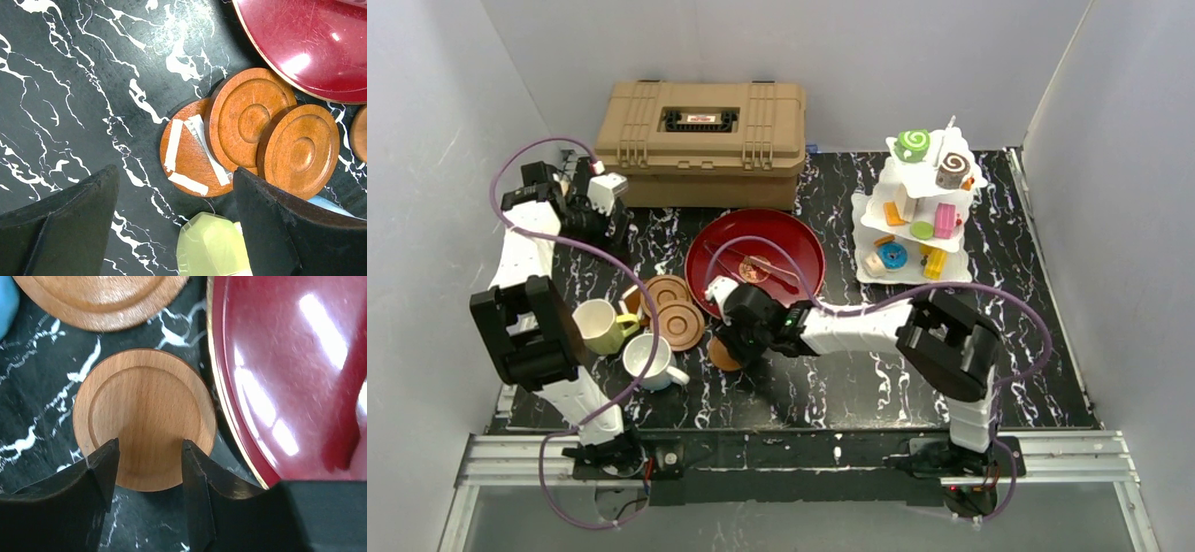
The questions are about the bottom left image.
Relative to the camera, the spot at (201, 357) is deeper than the spot at (85, 504) by 7.6 centimeters.
In this image, the depth of the spot at (209, 450) is roughly 15.3 centimeters.
As the crow flies, the spot at (209, 450) to the spot at (85, 504) is 9.0 centimeters.
